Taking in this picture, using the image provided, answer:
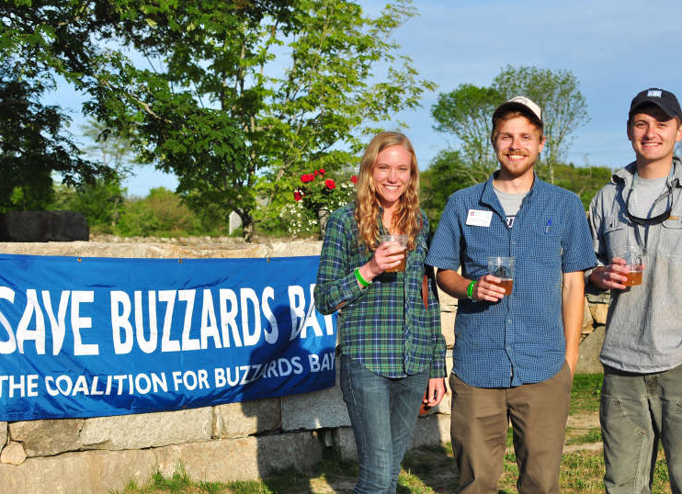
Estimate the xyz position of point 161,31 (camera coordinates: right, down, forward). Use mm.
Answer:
(-3388, -4065, 12650)

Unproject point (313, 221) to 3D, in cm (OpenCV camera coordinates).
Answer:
(-34, -32, 847)

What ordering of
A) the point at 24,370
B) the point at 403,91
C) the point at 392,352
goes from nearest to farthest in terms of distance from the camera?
the point at 392,352 → the point at 24,370 → the point at 403,91

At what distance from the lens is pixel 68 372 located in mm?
4545

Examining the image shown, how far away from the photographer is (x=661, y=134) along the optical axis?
9.73ft

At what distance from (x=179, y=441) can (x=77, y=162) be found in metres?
8.74

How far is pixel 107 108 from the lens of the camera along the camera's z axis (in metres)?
10.9

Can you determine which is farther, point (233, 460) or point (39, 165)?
point (39, 165)

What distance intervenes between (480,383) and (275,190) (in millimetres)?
12417

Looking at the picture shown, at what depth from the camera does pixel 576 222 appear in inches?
110

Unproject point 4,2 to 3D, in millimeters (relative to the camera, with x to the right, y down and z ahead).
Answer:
(-5030, -3658, 10041)

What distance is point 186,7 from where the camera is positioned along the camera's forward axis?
37.1ft

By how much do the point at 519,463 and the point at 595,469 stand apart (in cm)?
279

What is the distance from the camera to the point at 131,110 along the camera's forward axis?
11277mm

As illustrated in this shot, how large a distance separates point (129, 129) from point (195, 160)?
4.08 ft

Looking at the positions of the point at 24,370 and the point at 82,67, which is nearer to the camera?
the point at 24,370

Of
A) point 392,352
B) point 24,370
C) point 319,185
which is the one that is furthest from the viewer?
point 319,185

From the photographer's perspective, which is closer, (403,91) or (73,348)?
(73,348)

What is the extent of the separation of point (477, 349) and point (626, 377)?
29.4 inches

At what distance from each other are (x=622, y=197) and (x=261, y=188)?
39.1 feet

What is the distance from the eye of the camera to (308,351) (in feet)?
17.9

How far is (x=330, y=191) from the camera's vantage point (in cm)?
752

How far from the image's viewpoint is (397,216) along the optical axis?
116 inches
